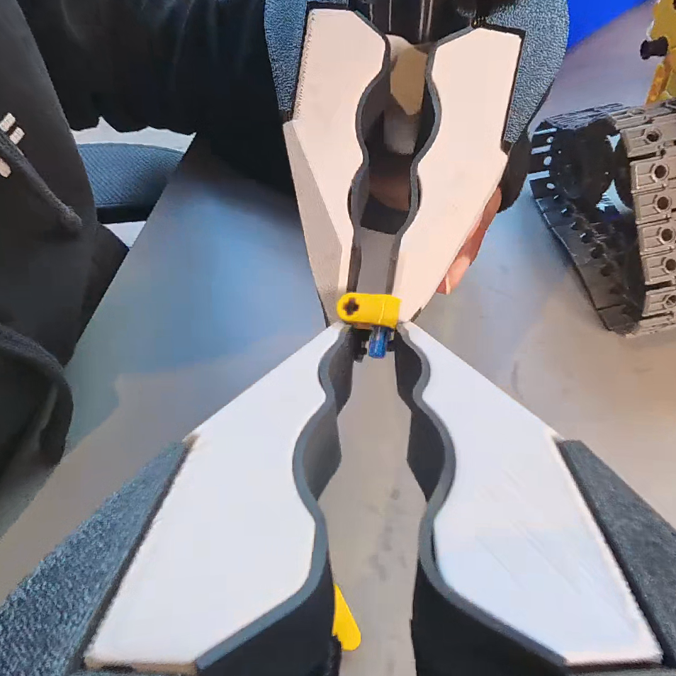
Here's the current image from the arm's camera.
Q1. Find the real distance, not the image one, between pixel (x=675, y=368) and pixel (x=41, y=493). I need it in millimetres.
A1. around 273 millimetres

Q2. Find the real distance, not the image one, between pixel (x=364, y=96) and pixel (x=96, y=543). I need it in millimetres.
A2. around 142 millimetres

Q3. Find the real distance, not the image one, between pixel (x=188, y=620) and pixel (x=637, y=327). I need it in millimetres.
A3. around 218 millimetres

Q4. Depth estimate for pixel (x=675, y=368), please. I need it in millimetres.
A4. around 236 millimetres

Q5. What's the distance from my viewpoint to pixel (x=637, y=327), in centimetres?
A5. around 22.7 centimetres

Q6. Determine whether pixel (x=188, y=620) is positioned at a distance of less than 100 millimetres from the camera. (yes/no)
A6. yes

